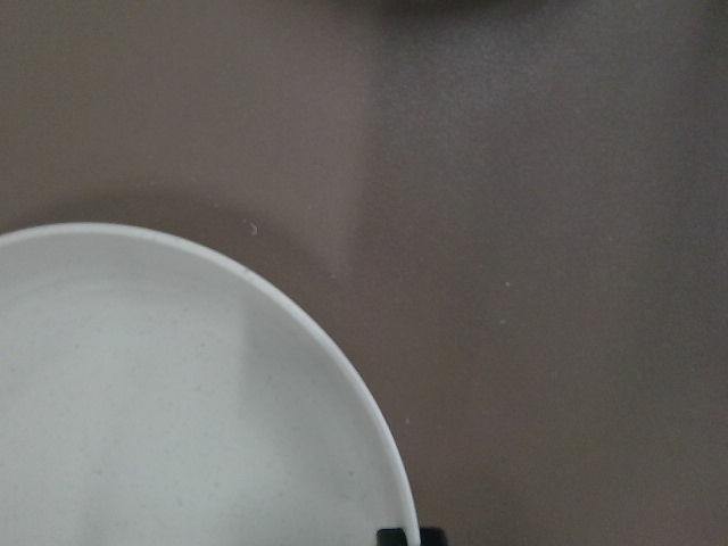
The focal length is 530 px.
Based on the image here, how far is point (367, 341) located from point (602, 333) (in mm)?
73

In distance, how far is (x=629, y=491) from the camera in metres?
0.162

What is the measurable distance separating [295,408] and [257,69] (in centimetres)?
11.3

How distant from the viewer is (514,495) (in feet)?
0.544

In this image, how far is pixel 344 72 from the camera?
6.80 inches

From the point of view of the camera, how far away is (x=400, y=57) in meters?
0.171

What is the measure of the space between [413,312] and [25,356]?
5.14 inches

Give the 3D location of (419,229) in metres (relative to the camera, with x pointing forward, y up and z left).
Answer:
(0.169, 0.014, -0.017)

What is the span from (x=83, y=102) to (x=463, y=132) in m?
0.131

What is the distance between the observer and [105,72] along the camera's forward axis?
0.182 m

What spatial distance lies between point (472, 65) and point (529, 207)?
0.161ft

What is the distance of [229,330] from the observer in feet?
0.556

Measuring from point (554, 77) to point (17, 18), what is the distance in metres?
0.186

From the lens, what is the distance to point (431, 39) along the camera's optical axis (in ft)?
0.557

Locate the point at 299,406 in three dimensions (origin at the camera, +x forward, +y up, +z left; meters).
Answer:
(0.169, -0.044, 0.021)

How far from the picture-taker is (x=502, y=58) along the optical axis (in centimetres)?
16.7

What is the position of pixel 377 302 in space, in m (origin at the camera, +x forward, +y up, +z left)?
(0.170, -0.010, -0.004)

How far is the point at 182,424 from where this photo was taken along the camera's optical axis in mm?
175
